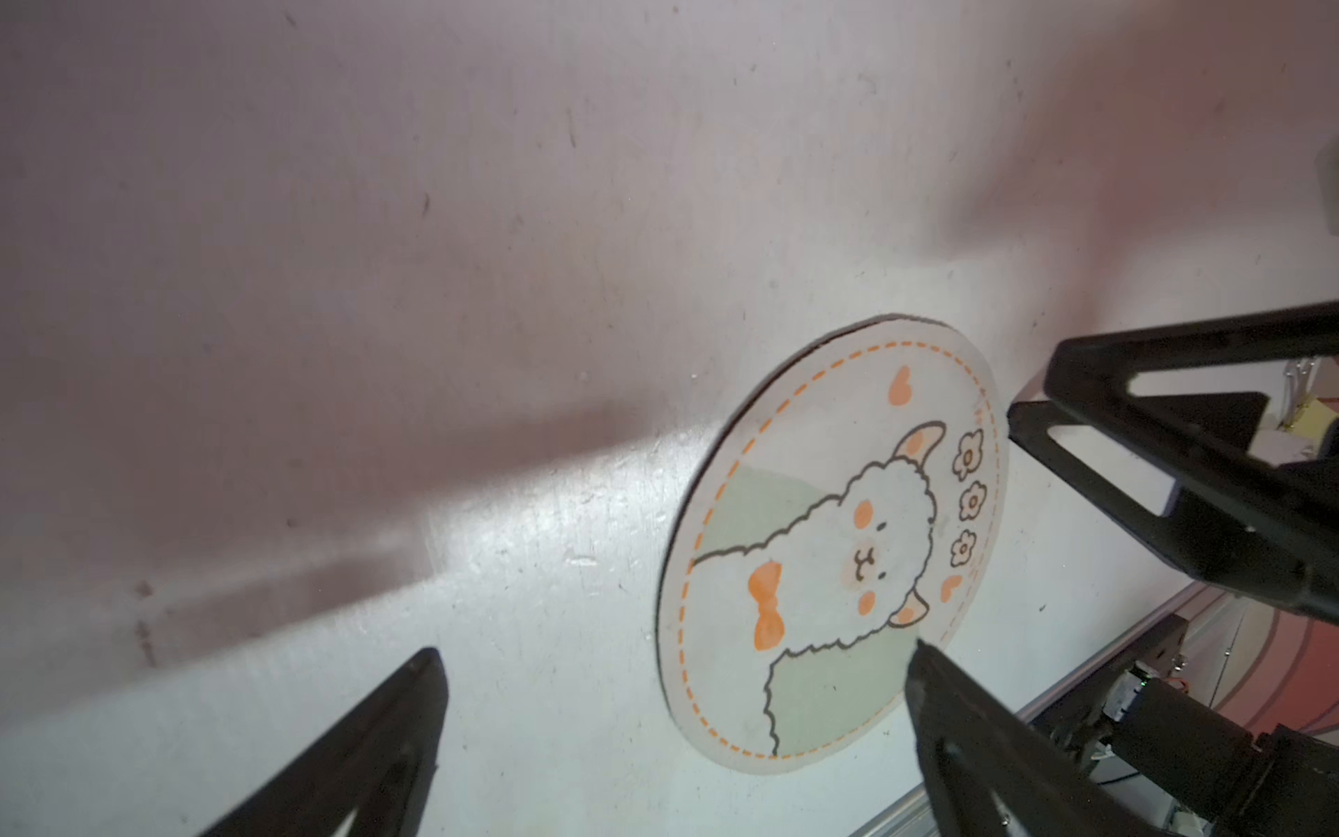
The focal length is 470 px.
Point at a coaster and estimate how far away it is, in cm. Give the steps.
Location: (834, 536)
Endpoints: (733, 767), (929, 321)
Size in pixels = sqrt((929 - 733)^2 + (767 - 321)^2) = 487 px
True size ≈ 17.6 cm
Distance from the camera = focal length * true size / size in pixels = 470 * 17.6 / 487 = 17.0 cm
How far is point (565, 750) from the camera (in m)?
0.14
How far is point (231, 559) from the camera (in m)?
0.09
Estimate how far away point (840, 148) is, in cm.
13.2
